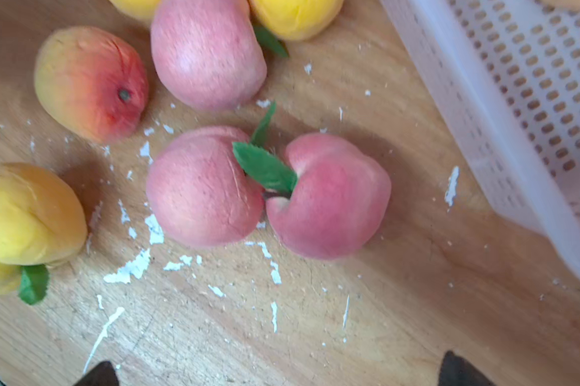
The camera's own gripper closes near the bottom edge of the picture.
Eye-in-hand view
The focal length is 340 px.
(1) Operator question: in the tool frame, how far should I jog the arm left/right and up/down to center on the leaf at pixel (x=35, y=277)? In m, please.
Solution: 0.152m left, 0.051m down
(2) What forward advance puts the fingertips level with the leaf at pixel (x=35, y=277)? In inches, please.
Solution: about 3.9in
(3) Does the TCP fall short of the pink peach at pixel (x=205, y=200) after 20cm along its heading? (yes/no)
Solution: no
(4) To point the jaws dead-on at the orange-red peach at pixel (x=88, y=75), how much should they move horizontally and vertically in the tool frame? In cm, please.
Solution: 12.2cm left, 5.2cm up
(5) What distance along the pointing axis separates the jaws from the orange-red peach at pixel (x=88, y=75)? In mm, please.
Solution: about 153mm
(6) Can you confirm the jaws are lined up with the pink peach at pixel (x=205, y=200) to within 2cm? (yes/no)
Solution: no
